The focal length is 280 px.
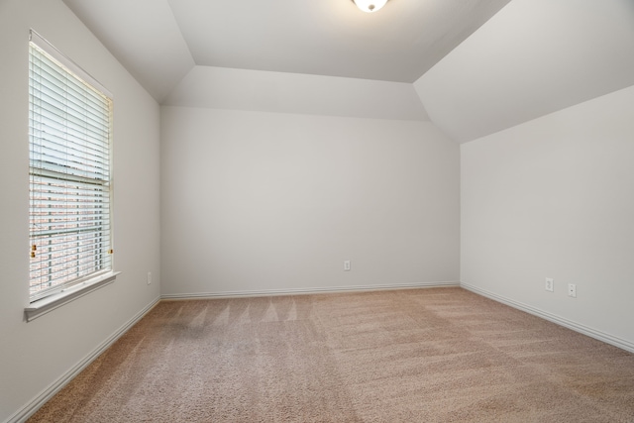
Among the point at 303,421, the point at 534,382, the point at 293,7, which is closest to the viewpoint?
the point at 303,421

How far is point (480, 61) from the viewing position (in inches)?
104

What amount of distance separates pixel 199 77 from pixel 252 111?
2.22 feet

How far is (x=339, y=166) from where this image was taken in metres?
3.75

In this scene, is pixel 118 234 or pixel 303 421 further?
pixel 118 234

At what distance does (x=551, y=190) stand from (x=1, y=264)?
410 cm

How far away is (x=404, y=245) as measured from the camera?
392cm

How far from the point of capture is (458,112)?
11.3ft

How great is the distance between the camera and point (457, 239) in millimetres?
4051

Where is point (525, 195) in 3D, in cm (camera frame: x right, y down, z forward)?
(227, -17, 306)

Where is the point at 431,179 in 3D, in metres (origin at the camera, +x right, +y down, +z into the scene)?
(1.62, -0.45, 3.98)

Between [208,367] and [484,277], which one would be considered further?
[484,277]

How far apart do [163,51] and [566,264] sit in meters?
4.21

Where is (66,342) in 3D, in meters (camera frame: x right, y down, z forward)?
(-1.56, 0.82, 1.75)

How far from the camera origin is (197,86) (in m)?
3.19

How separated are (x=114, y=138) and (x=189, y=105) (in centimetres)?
127

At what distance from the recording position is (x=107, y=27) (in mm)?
2002

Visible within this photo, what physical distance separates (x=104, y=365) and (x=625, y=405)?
327 centimetres

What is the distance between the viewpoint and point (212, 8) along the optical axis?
216 cm

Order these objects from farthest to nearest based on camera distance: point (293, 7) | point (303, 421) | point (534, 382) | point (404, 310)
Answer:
point (404, 310), point (293, 7), point (534, 382), point (303, 421)

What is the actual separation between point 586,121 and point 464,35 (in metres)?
1.33

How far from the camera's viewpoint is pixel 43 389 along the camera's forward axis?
1561 millimetres

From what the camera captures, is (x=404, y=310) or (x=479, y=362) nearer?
(x=479, y=362)
